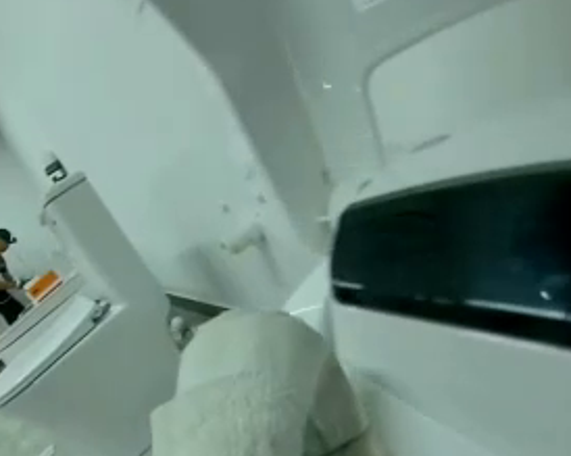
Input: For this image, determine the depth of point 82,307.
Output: About 71.2 cm.
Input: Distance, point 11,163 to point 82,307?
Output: About 377.8 cm.
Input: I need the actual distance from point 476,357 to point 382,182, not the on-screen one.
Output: About 8.6 cm.
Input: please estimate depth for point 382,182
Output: About 14.5 cm.
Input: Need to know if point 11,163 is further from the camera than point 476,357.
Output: Yes.
